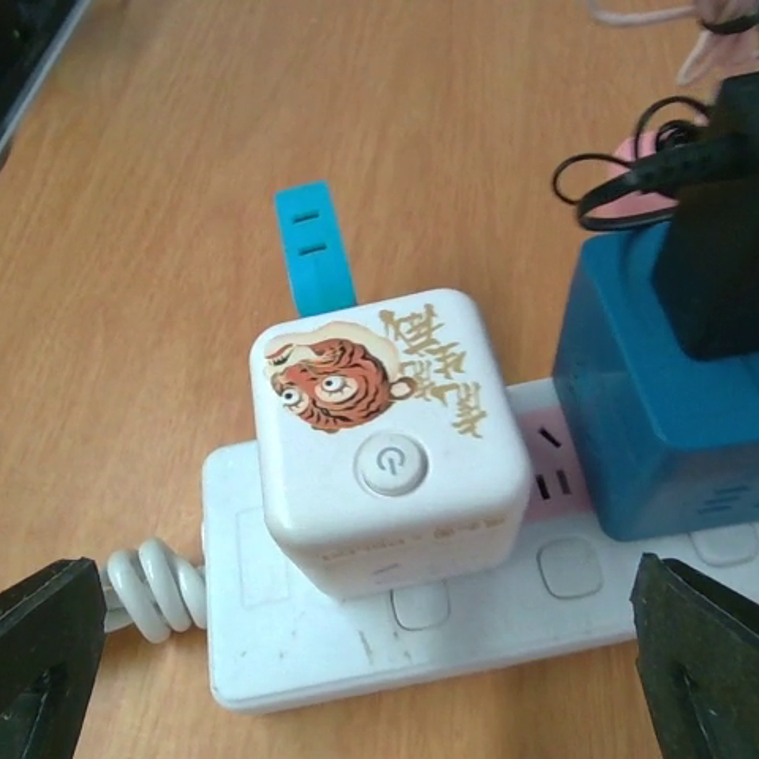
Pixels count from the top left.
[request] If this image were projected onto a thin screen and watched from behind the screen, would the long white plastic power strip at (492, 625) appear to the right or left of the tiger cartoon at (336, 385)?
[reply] left
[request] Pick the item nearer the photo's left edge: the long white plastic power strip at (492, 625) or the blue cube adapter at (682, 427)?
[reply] the long white plastic power strip
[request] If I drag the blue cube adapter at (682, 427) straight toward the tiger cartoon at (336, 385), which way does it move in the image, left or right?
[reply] left
